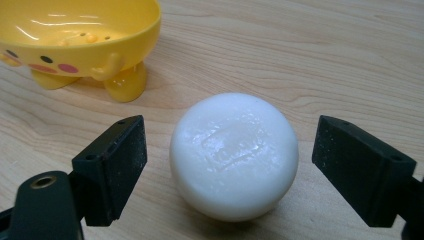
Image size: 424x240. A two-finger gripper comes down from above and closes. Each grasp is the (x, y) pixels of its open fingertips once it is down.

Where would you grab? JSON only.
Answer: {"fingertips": [[160, 146], [305, 183]]}

